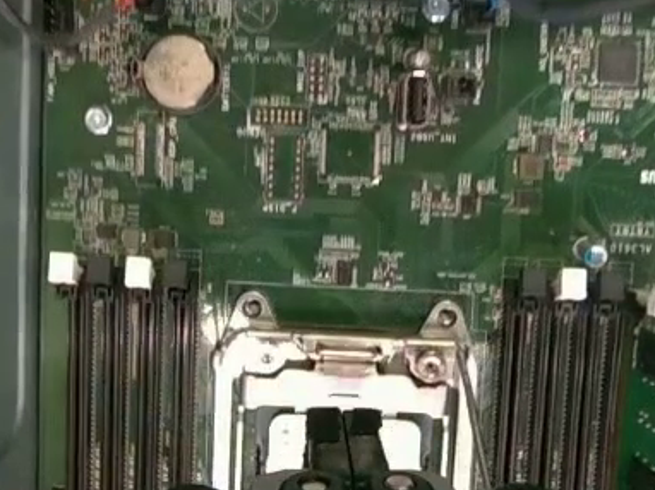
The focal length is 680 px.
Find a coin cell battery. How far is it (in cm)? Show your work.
Position in the image: (179, 72)
Opposite edges: (156, 102), (199, 40)
Apparent span = sqrt((199 - 156)**2 + (102 - 40)**2) = 75 px
Actual span ~ 2.1 cm
Distance = focal length * actual span / apparent span = 680 * 2.1 / 75 = 19.0 cm
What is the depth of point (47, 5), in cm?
18.5
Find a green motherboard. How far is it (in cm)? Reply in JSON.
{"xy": [347, 151], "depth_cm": 19.4}
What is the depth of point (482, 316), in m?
0.20
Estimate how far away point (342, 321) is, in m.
0.20
